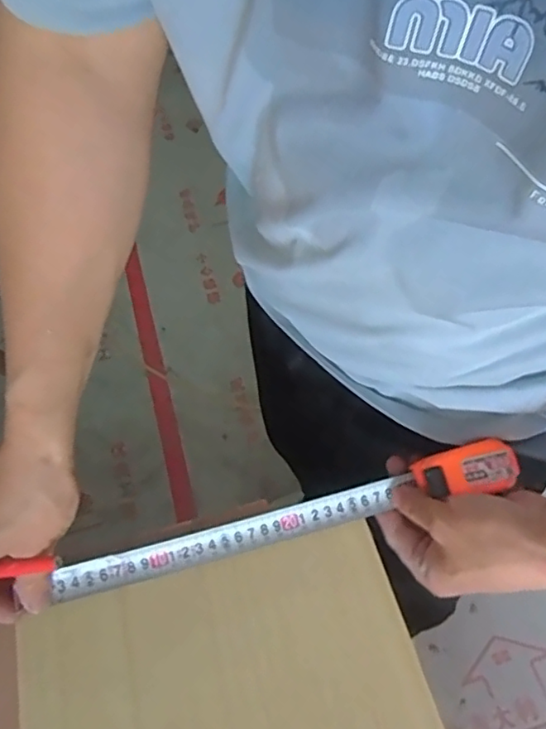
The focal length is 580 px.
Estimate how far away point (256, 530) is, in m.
0.412
